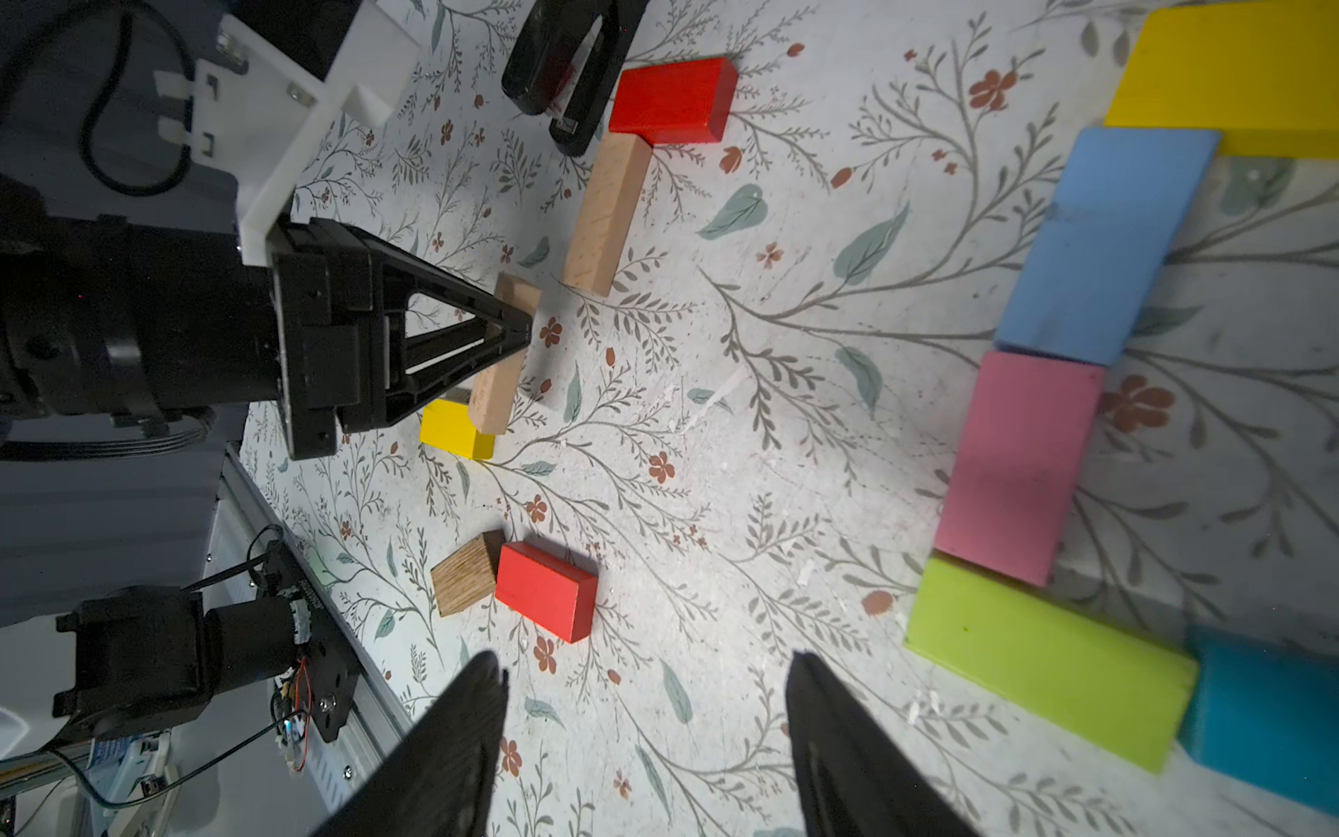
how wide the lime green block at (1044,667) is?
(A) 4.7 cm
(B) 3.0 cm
B
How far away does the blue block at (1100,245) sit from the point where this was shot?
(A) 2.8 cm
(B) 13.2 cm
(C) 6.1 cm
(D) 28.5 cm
B
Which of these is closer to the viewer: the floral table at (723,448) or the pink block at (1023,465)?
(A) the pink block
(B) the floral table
A
